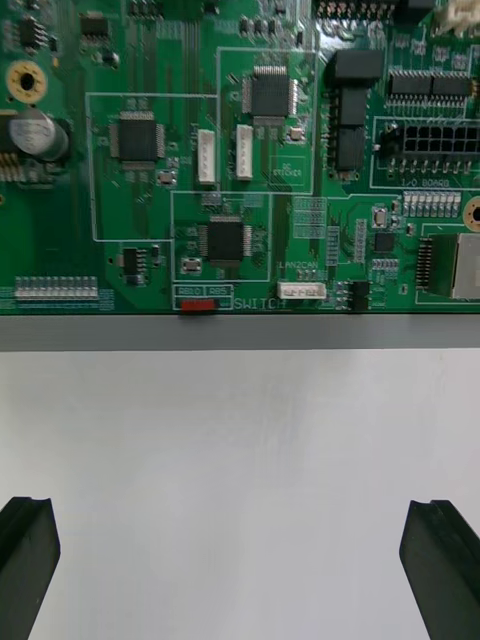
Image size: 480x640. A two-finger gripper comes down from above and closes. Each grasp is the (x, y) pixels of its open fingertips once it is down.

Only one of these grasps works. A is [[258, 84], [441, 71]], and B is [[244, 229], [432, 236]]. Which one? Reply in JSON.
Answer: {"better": "A", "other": "misses"}

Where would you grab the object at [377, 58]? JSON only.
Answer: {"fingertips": [[270, 90], [430, 79]]}

